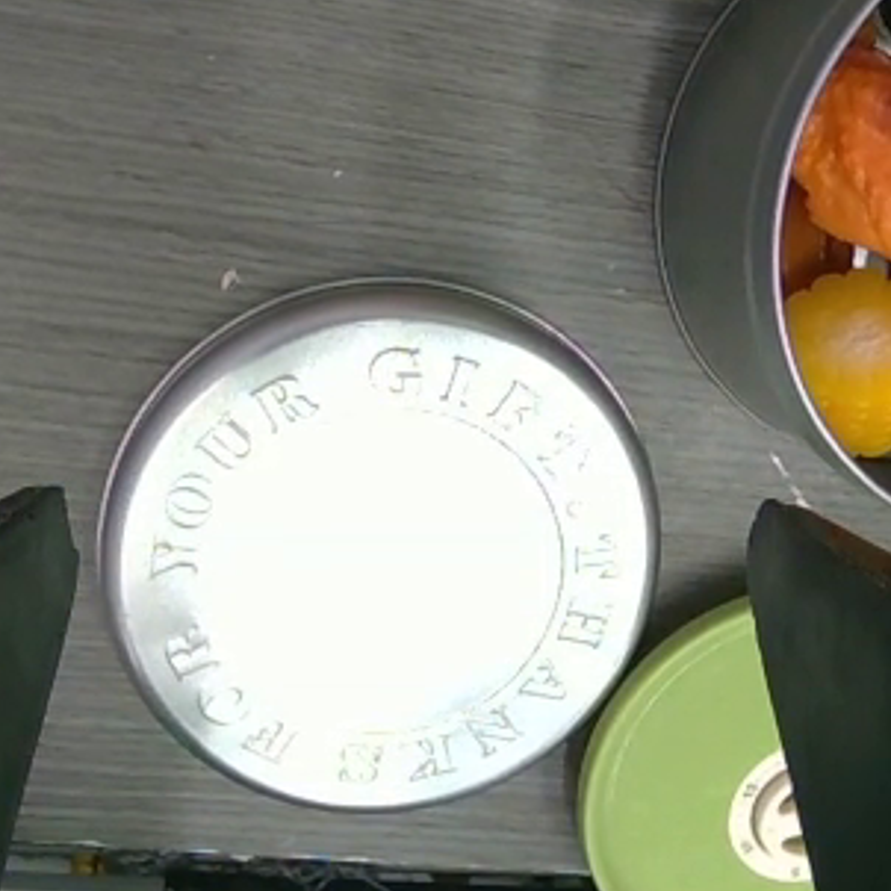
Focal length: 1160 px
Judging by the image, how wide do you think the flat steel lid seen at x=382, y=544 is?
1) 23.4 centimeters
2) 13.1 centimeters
2)
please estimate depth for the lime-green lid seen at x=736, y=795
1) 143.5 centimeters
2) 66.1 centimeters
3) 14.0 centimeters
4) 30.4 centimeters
4)
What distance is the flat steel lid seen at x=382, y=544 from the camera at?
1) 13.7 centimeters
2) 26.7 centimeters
2)
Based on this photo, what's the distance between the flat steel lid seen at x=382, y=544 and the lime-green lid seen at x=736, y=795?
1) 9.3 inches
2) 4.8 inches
2)
